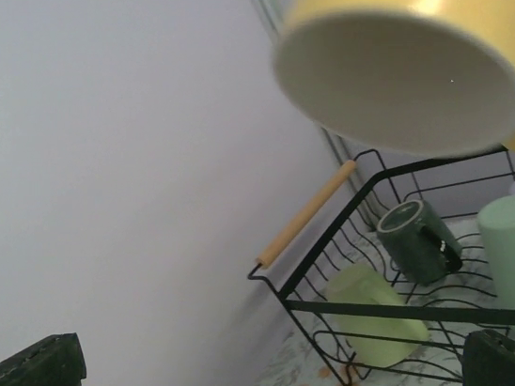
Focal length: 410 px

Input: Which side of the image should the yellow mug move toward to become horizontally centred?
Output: left
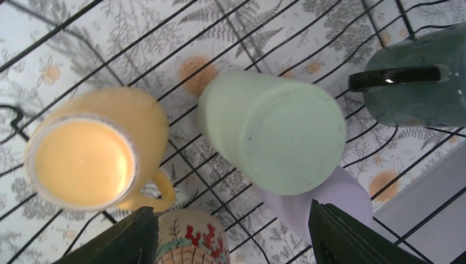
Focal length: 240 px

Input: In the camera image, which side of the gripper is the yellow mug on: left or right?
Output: left
